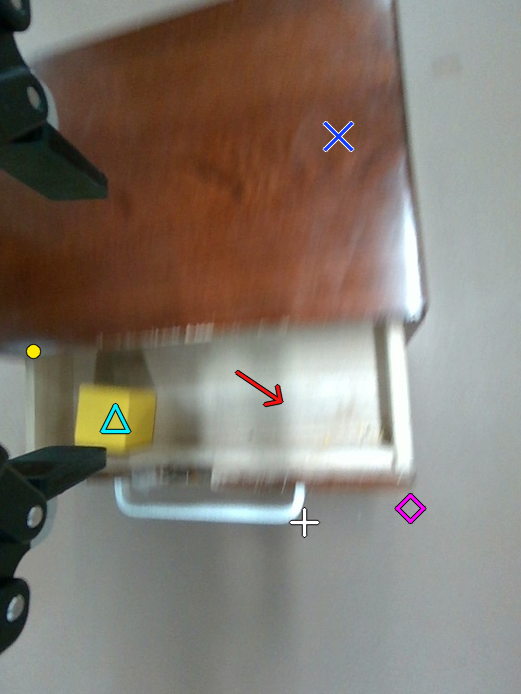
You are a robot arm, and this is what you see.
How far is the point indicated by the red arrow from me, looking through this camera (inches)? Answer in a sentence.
The estimated depth of the point indicated by the red arrow from the camera is 13.5 inches.
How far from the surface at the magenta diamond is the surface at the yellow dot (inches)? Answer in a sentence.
The 3D distance between the surface at the yellow dot and the surface at the magenta diamond comes to 15.3 inches.
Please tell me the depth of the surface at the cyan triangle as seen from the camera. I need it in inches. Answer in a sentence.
The surface at the cyan triangle appears at a camera distance of 13.2 inches.
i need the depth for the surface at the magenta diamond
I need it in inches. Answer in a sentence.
The z-distance from the camera to the surface at the magenta diamond is 17.1 inches.
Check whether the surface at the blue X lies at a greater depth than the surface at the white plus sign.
No.
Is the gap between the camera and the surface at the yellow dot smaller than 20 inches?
Yes.
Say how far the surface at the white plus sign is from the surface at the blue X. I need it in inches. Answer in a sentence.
Between the surface at the white plus sign and the surface at the blue X, the distance is 15.0 inches.
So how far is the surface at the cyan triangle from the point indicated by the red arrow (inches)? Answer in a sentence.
The surface at the cyan triangle and the point indicated by the red arrow sit about 5.2 inches from each other.
